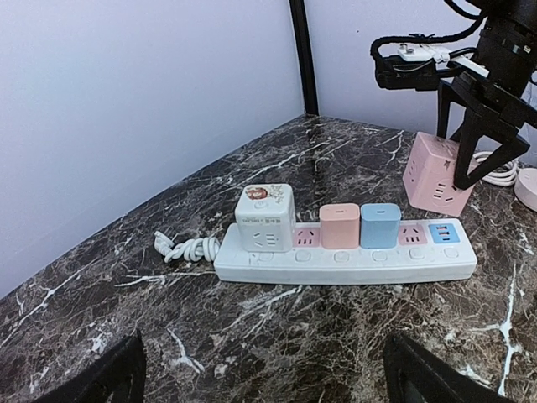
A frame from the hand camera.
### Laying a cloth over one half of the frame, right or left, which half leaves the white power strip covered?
right

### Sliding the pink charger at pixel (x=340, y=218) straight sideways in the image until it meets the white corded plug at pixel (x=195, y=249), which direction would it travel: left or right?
left

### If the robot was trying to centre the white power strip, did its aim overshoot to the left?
yes

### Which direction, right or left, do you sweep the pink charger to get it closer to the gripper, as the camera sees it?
left

